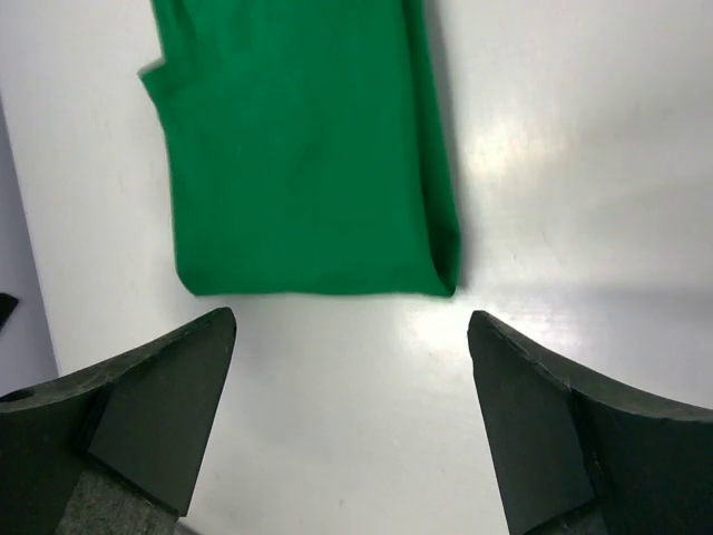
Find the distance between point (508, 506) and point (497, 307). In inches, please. 4.6 in
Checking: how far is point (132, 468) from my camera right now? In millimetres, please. 86 mm
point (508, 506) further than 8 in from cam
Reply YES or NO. NO
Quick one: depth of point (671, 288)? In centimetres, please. 16.8 cm
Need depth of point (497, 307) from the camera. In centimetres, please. 21.4 cm
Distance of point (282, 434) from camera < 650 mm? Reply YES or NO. YES
